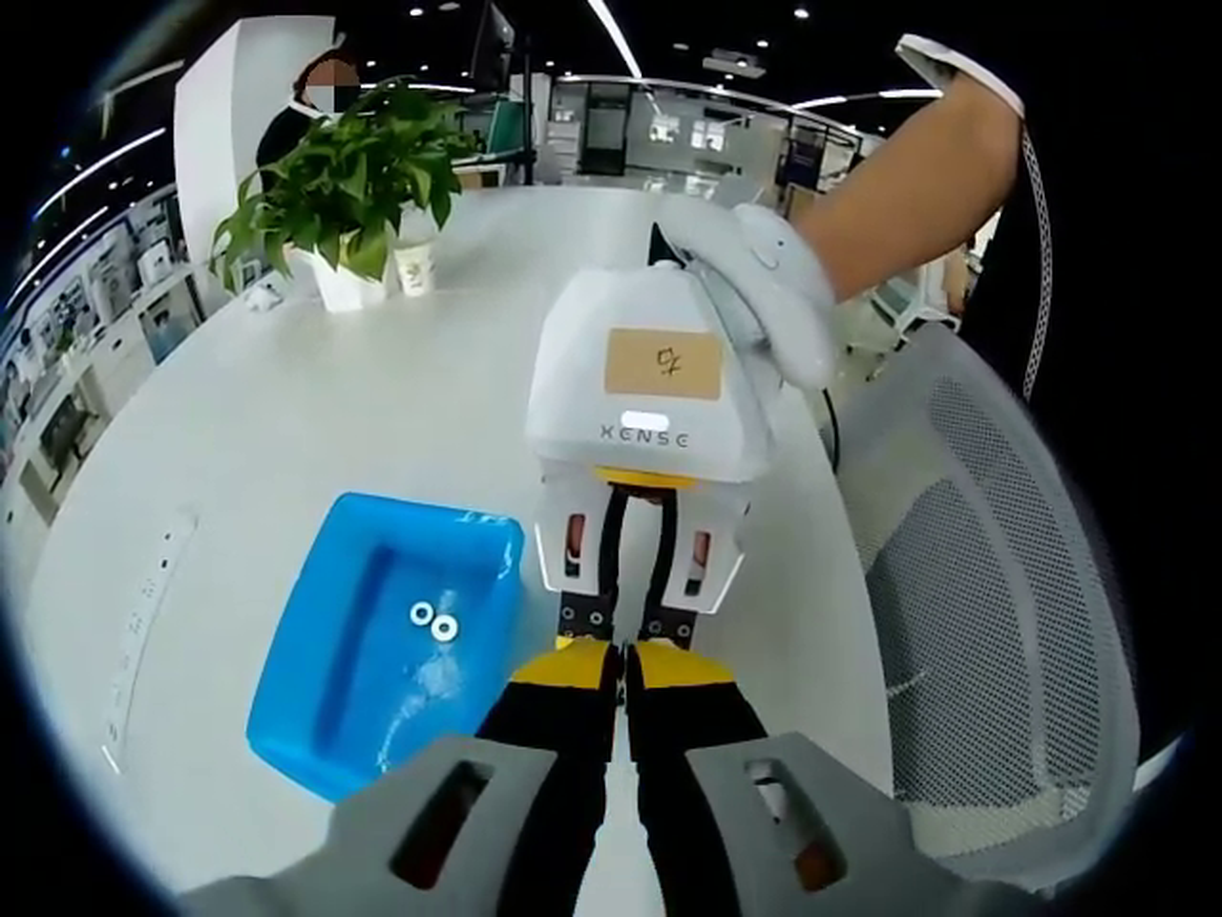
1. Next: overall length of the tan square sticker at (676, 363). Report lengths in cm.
2.6 centimetres
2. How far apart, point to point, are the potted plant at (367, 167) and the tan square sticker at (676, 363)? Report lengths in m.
0.458 metres
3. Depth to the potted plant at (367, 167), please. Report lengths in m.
0.286 metres
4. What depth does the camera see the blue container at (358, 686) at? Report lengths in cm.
16.7 centimetres
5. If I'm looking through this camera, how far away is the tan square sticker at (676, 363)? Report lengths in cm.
8.8 centimetres
